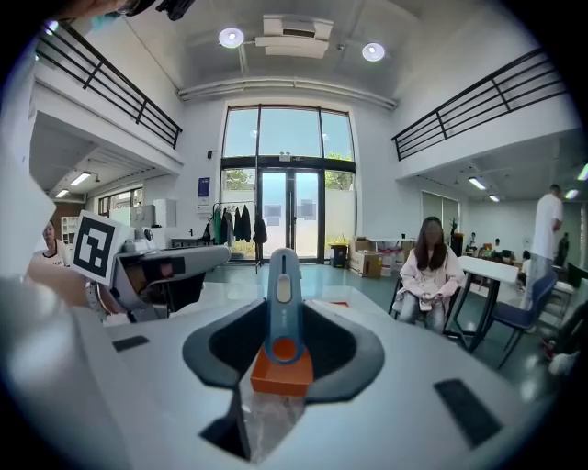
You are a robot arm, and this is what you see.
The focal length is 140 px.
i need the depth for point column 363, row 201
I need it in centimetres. 304 centimeters
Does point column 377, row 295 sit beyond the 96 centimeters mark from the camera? Yep
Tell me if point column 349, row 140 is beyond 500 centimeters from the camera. Nope
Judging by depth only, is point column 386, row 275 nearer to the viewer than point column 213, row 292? Nope
